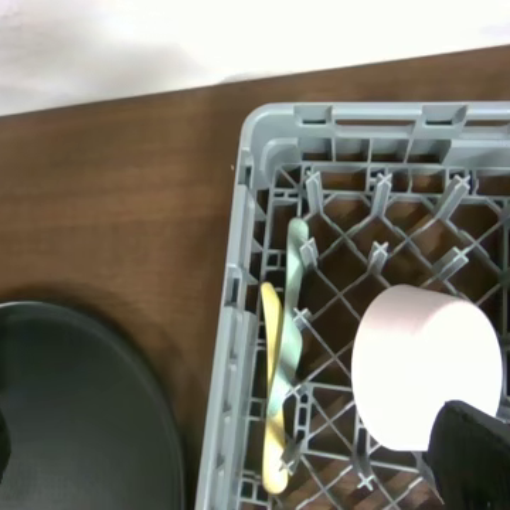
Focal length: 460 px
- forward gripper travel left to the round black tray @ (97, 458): 0.25m
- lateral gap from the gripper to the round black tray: left: 0.12m
